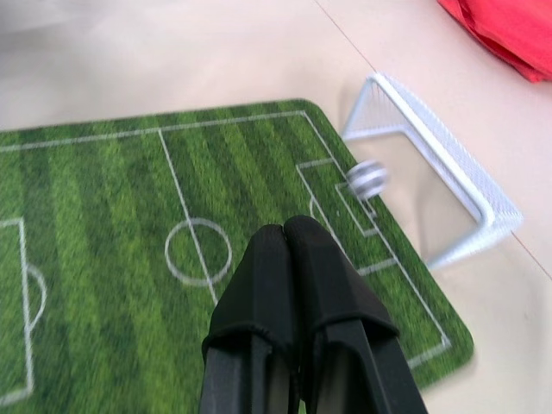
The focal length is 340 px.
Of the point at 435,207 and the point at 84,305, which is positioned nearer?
the point at 84,305

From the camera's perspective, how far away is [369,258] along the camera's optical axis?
0.183 m

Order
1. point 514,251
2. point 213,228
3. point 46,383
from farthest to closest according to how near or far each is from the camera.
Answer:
point 514,251, point 213,228, point 46,383

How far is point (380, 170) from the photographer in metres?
0.210

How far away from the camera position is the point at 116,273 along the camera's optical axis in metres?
0.145

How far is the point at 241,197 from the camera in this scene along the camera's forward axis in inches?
7.20

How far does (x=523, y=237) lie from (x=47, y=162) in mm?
298

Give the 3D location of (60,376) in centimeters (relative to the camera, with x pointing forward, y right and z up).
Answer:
(12.1, -7.6, -6.1)

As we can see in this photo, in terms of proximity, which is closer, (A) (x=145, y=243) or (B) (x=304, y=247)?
(B) (x=304, y=247)

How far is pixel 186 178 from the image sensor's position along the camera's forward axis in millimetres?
181

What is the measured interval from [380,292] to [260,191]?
0.082 m

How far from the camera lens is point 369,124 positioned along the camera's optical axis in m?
0.251

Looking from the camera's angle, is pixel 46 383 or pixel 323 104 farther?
pixel 323 104

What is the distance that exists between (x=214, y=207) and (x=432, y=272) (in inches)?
5.15

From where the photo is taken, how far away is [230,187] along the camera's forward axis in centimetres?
18.5

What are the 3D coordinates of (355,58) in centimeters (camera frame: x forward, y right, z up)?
(31.5, 7.8, 13.8)

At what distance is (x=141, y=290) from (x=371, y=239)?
0.121 metres

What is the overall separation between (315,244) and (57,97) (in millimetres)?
205

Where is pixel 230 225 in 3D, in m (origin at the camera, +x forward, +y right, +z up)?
(0.171, -0.020, -0.010)

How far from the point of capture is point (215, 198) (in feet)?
0.585

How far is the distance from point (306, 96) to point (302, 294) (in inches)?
8.70

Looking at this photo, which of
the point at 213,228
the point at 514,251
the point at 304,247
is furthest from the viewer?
the point at 514,251

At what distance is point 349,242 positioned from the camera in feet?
0.608
